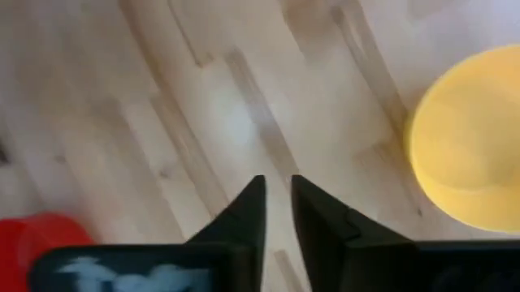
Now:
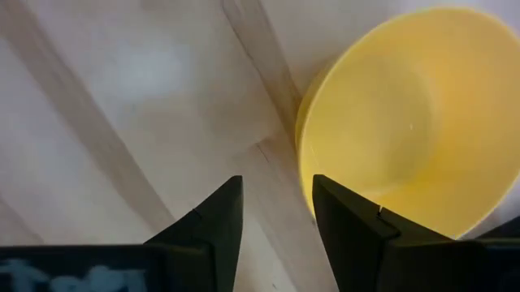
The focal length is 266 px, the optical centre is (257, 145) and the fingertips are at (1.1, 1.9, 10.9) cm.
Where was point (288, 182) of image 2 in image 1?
[397, 176]
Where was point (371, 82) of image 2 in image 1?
[469, 101]
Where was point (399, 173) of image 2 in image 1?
[502, 177]
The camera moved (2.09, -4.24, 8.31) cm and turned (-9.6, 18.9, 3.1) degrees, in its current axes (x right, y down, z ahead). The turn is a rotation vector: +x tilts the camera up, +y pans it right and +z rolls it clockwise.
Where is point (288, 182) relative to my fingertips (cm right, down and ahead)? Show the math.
In image 1: (397, 176)
Lens distortion: small
Corrected for the turn = (397, 176) rotated by (9.6, -18.9, -3.1) degrees = (298, 125)
Shift in y = 125 − 182 = -57 px
Pixels from centre = 125 − 145 = -20 px
Depth = (focal length × move down − pixels from centre × move ahead) ÷ shift = (266 × (-4.24) − (-20) × 8.31) ÷ (-57) = (-1127.84 − (-166.2)) ÷ (-57) = -961.64 ÷ (-57) = 16.9 cm
Right of the camera = (x − centre x) × depth ÷ focal length = (288 − 257) × 16.9 ÷ 266 = 2.0 cm
Down from the camera = (y − centre y) × depth ÷ focal length = (182 − 145) × 16.9 ÷ 266 = 2.4 cm
Offset = (right, down, depth) − fingertips = (2.0, 2.4, 16.9) − (1.1, 1.9, 10.9) = (0.9, 0.5, 6.0) cm
Is that point where the fingertips would close? no
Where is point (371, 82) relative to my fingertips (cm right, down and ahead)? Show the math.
In image 1: (469, 101)
Lens distortion: small
Corrected for the turn = (469, 101) rotated by (9.6, -18.9, -3.1) degrees = (354, 57)
Shift in y = 57 − 82 = -25 px
Pixels from centre = 57 − 145 = -88 px
Depth = (focal length × move down − pixels from centre × move ahead) ÷ shift = (266 × (-4.24) − (-88) × 8.31) ÷ (-25) = (-1127.84 − (-731.28)) ÷ (-25) = -396.56 ÷ (-25) = 15.9 cm
Right of the camera = (x − centre x) × depth ÷ focal length = (371 − 257) × 15.9 ÷ 266 = 6.8 cm
Down from the camera = (y − centre y) × depth ÷ focal length = (82 − 145) × 15.9 ÷ 266 = -3.8 cm
Offset = (right, down, depth) − fingertips = (6.8, -3.8, 15.9) − (1.1, 1.9, 10.9) = (5.7, -5.7, 5.0) cm
Is that point where the fingertips would close? no
